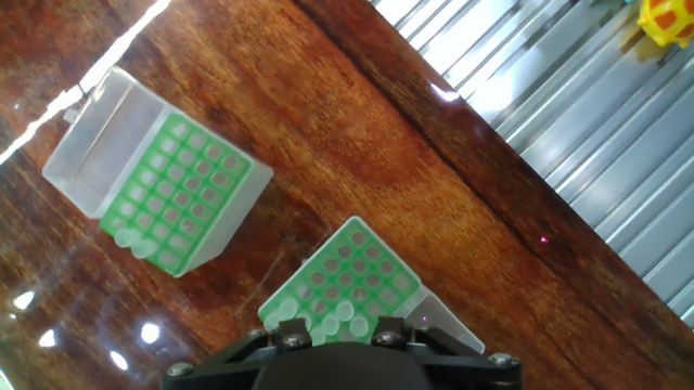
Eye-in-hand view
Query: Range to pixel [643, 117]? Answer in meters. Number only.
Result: 0.56
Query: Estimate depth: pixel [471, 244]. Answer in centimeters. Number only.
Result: 56
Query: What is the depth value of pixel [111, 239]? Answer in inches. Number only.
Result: 22
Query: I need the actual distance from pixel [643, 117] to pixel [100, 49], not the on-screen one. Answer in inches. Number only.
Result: 25
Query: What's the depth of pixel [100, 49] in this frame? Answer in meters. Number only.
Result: 0.57
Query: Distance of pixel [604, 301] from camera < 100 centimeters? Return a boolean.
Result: true
